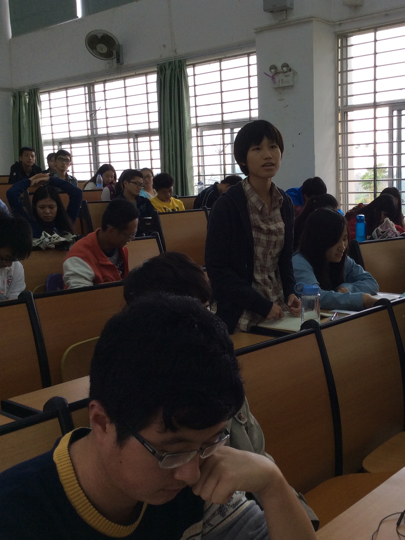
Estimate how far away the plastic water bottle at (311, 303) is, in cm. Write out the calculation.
Edges: (310, 284), (310, 319)
Physical size: about 12.7 cm
Size in pixels = 319 - 284 = 35 px
Focal length: about 690 px
Depth = focal length * physical size / size in pixels = 690 * 12.7 / 35 = 250.4 cm
